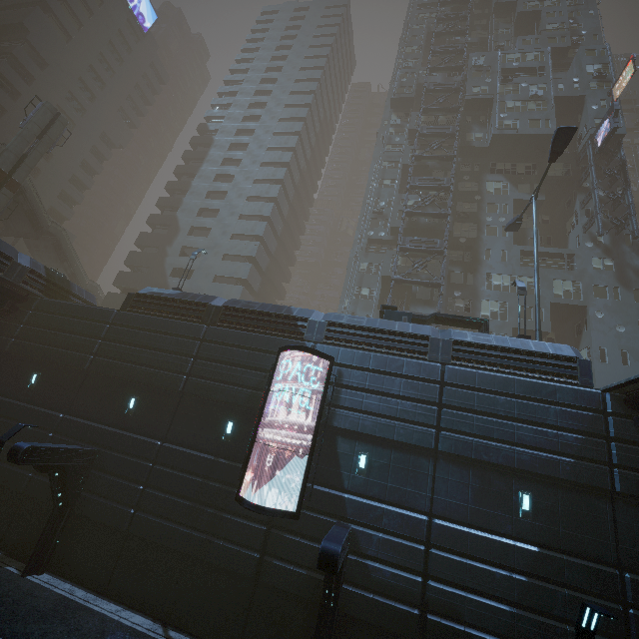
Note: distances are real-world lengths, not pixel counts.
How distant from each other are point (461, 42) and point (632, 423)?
56.9m

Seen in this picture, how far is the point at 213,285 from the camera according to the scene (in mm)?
35906

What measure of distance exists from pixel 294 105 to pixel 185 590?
5503 cm

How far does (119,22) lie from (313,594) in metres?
74.1

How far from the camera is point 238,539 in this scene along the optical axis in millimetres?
12656

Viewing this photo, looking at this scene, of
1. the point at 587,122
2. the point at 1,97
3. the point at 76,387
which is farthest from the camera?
the point at 1,97

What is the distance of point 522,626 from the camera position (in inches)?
404

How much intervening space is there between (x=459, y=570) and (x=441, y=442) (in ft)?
13.6

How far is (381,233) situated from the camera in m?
34.9

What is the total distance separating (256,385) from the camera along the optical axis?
49.8ft

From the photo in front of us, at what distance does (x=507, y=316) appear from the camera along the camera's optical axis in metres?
29.0

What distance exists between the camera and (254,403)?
1483 centimetres

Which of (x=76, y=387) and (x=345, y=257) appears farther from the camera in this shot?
(x=345, y=257)

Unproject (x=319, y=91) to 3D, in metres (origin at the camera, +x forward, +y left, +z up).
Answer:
(49.69, -0.08, 35.48)

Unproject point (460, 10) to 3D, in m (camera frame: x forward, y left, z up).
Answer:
(48.34, -21.38, 46.76)

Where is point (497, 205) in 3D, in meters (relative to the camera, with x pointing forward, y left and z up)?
(34.12, -19.04, 12.21)

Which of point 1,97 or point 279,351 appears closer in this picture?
point 279,351

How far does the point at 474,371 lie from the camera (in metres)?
13.7

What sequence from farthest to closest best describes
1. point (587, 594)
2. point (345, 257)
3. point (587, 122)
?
point (345, 257), point (587, 122), point (587, 594)

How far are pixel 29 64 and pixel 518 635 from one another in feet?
216

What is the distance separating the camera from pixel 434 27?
4438 cm

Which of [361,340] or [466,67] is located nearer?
[361,340]

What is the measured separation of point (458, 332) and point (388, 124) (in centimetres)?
3755
